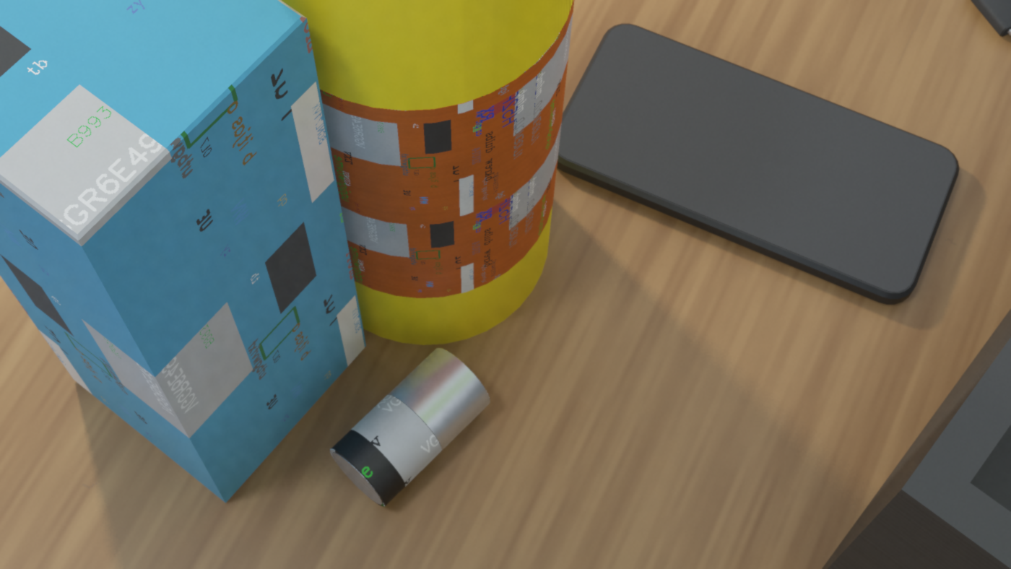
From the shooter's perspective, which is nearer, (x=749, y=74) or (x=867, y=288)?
(x=867, y=288)

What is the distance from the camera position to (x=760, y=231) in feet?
1.685

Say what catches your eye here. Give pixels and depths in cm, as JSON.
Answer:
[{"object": "battery", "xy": [410, 426], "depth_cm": 46.2}, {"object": "phone", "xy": [757, 162], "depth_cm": 52.5}]

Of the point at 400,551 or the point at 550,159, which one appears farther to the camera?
the point at 400,551

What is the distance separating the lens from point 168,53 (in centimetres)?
31.8

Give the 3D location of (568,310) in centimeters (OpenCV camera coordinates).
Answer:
(2.3, 0.9, 50.8)

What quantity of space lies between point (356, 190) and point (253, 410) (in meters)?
0.085

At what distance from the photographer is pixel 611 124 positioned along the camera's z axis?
20.91 inches

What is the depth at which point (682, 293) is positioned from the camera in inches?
20.14

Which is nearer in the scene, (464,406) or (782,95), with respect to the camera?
(464,406)

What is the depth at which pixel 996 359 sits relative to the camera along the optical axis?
37.3 cm

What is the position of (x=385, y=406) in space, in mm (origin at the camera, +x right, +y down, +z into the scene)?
(-39, 40, 467)

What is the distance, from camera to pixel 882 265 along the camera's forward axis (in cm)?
50.9

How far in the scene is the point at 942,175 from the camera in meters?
0.525

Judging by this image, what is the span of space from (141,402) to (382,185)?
0.100m

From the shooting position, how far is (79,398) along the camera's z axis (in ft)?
1.609

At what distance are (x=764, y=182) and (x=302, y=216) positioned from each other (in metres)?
0.203
